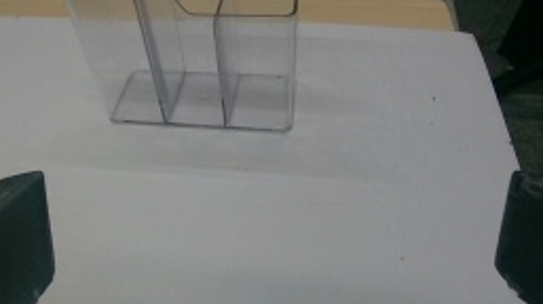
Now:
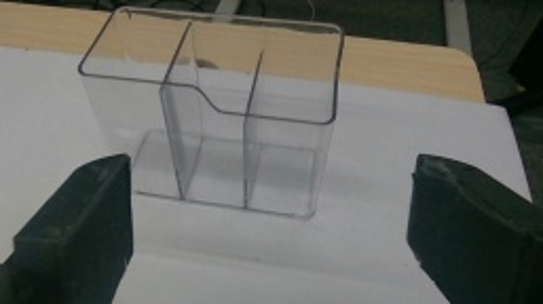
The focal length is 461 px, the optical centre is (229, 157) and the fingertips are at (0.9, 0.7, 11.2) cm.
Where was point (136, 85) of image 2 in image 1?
out of view
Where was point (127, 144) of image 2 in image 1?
[114, 84]
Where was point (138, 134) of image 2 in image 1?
[124, 73]
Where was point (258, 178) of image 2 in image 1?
[237, 102]
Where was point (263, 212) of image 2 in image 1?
[242, 129]
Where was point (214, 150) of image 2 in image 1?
[195, 83]
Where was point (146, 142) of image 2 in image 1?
[132, 81]
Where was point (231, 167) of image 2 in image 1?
[211, 95]
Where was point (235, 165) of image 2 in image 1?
[215, 93]
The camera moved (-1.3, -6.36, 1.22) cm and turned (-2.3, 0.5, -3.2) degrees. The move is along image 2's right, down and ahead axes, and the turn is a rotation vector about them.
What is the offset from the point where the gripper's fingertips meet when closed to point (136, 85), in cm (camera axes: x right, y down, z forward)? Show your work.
Same point in image 1: out of view, so can't triangulate
Estimated depth ≈ 21.9 cm
Right of the camera = (x - centre x) · depth / focal length = (136 - 229) · 21.9 / 461 = -4.4 cm
Down from the camera = (y - centre y) · depth / focal length = (85 - 157) · 21.9 / 461 = -3.4 cm
Offset = (right, down, depth) - fingertips = (-4.4, -3.4, 21.9) - (0.9, 0.7, 11.2) = (-5.3, -4.1, 10.7) cm
Would the fingertips close on that exact spot? no
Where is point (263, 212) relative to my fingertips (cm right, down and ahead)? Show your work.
Same point in image 1: (242, 129)
Lens distortion: small
With the camera's turn undone = (242, 129) rotated by (2.3, -0.5, 3.2) degrees = (240, 111)
Parallax in y = 111 - 212 = -101 px
Pixels from centre = 111 - 157 = -46 px
Depth = (focal length · move down - pixels from centre · move ahead) / parallax = (461 · (-6.36) - (-46) · 1.22) / (-101) = (-2931.96 - (-56.12)) / (-101) = -2875.84 / (-101) = 28.5 cm
Right of the camera = (x - centre x) · depth / focal length = (263 - 229) · 28.5 / 461 = 2.1 cm
Down from the camera = (y - centre y) · depth / focal length = (212 - 157) · 28.5 / 461 = 3.4 cm
Offset = (right, down, depth) - fingertips = (2.1, 3.4, 28.5) - (0.9, 0.7, 11.2) = (1.2, 2.7, 17.3) cm
Would the fingertips close on that exact spot? no
